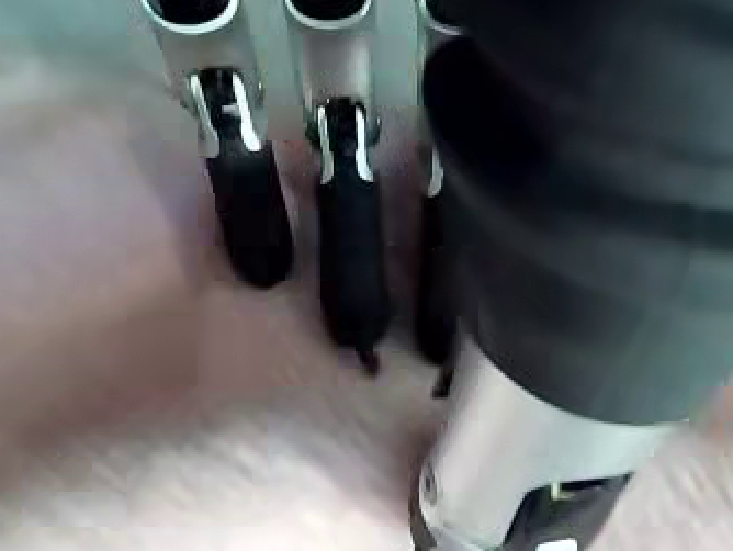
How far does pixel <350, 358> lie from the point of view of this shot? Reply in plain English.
The distance between the lens and pixel <350, 358> is 14.6 cm.

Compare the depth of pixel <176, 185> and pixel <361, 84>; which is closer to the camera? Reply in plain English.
Checking pixel <176, 185> against pixel <361, 84>, the one with less depth is pixel <361, 84>.

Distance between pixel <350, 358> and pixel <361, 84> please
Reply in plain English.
The vector from pixel <350, 358> to pixel <361, 84> has a length of 5.9 cm.

